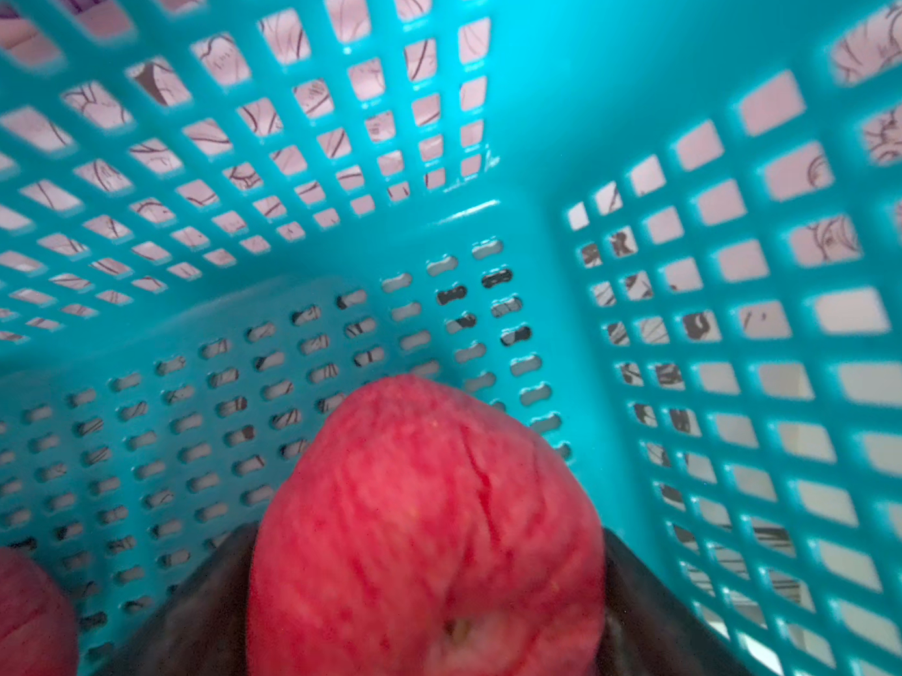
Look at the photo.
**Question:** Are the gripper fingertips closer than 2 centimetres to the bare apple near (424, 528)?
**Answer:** No.

